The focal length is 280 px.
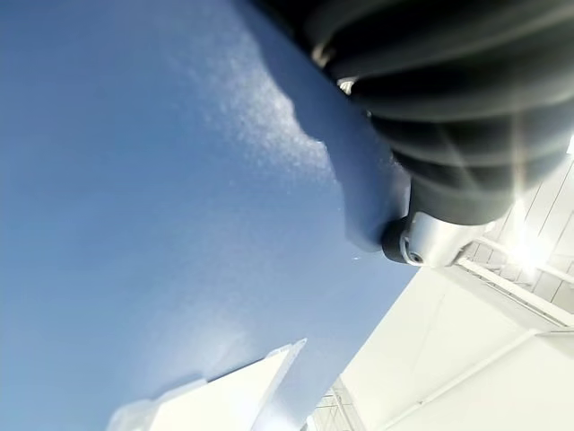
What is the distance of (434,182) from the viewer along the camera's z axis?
79mm

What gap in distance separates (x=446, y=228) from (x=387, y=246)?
0.029m

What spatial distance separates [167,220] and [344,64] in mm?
50

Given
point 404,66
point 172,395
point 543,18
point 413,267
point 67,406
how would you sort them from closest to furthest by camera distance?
1. point 543,18
2. point 404,66
3. point 67,406
4. point 172,395
5. point 413,267

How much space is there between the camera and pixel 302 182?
78 millimetres

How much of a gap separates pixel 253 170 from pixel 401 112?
0.117 feet

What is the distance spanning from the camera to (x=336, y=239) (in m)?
0.100

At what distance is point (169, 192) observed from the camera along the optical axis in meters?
0.060

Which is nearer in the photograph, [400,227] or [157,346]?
[157,346]

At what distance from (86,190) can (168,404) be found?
81mm

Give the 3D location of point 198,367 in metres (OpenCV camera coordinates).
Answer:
(-0.032, 0.046, 0.095)

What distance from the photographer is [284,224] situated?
8.2cm

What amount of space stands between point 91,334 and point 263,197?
0.171 feet

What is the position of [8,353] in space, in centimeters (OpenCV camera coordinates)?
(-6.1, 2.6, 5.9)

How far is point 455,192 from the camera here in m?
0.079

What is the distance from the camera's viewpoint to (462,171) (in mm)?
70

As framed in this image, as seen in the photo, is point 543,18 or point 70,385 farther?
point 70,385

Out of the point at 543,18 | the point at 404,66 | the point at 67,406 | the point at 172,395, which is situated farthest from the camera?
the point at 172,395

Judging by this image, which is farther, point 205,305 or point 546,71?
point 205,305

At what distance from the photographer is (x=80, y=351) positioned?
67mm

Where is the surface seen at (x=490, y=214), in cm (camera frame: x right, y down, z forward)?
(5.5, -0.5, 7.9)

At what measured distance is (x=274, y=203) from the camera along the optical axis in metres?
0.077
